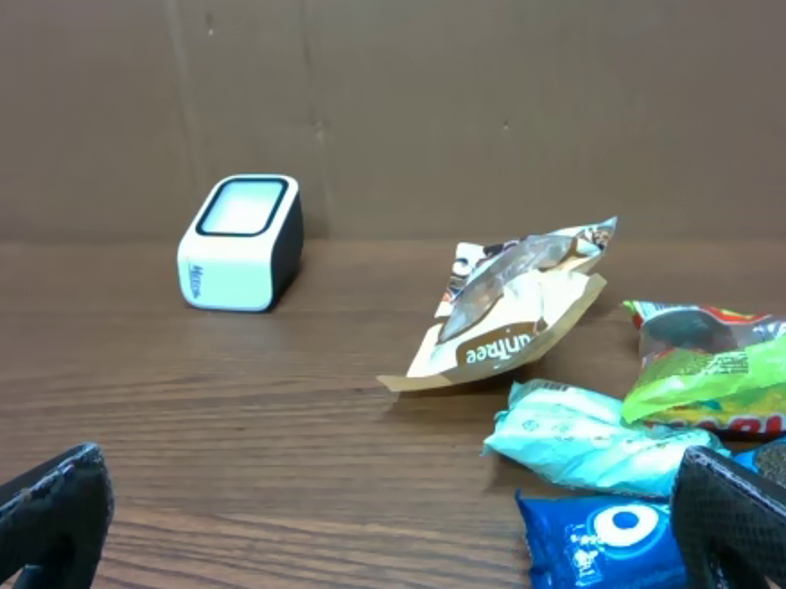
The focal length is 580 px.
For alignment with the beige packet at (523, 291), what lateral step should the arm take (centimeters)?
9.1 centimeters right

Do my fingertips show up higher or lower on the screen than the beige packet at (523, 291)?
lower

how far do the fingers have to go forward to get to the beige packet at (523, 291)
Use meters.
0.287 meters

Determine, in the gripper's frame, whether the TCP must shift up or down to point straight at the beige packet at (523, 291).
down

